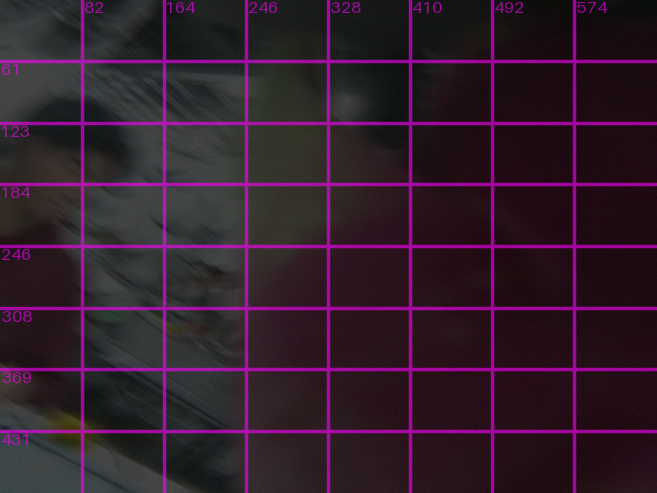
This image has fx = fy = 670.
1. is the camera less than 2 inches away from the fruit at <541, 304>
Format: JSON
{"answer": false}
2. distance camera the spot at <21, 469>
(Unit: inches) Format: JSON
{"answer_in": 28.8}
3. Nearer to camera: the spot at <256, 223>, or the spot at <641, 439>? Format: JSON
{"answer": "spot at <641, 439>"}
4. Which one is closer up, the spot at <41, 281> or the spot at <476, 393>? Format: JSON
{"answer": "spot at <476, 393>"}
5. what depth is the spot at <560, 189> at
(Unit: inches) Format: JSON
{"answer_in": 3.0}
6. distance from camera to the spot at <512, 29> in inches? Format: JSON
{"answer_in": 3.5}
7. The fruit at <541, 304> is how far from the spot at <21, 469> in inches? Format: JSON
{"answer_in": 30.4}
